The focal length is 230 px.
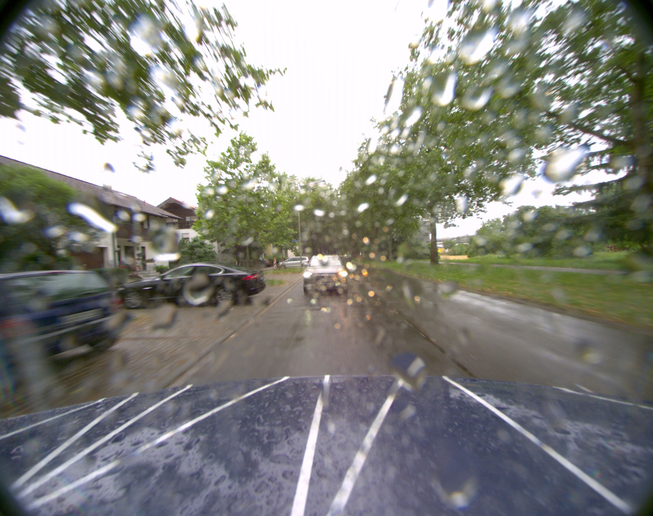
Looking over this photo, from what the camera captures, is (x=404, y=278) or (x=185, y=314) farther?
(x=404, y=278)

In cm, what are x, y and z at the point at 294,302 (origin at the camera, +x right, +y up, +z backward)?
(-122, -155, -852)

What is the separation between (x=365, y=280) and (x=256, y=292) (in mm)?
9201

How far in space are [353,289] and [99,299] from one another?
915 centimetres

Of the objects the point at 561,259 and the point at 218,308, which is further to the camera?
the point at 561,259

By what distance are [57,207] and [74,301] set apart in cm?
1044

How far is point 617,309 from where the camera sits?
17.7 feet

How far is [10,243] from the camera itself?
348 inches

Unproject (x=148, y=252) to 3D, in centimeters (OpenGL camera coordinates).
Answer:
(-1608, 70, -2049)

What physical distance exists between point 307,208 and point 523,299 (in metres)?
30.6

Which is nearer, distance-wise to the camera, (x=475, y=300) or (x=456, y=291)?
(x=475, y=300)

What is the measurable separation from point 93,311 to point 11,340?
938 mm

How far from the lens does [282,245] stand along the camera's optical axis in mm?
22086

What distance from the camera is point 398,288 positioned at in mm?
11363

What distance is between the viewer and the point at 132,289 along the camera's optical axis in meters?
7.23

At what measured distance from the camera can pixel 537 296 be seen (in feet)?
24.3

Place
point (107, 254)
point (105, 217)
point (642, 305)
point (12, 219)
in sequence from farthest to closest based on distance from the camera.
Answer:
point (107, 254) > point (105, 217) > point (12, 219) > point (642, 305)

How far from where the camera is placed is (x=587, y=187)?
19.9m

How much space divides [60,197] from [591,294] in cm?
2001

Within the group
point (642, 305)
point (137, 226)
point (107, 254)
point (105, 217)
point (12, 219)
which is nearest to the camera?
point (642, 305)

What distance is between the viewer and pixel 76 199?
11.2 m

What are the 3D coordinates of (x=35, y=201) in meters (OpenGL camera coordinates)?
(-11.67, 2.36, -9.16)

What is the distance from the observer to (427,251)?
59.4 meters
